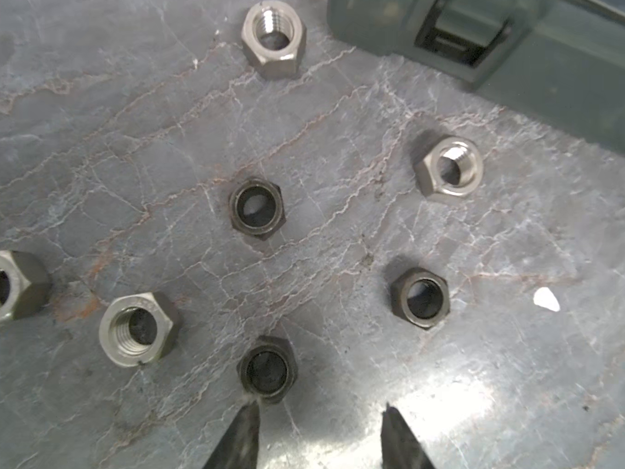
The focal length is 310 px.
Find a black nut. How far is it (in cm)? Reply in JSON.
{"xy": [418, 290], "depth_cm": 13.2}
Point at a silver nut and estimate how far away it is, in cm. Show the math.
Location: (274, 30)
Endpoints: (242, 39), (305, 39)
Apparent span = 305 − 242 = 63 px
Physical span ≈ 2.5 cm
Distance = focal length × physical span ÷ apparent span = 310 × 2.5 ÷ 63 = 12.3 cm
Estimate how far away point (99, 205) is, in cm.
12.4
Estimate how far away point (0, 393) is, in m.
0.12
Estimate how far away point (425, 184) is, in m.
0.13
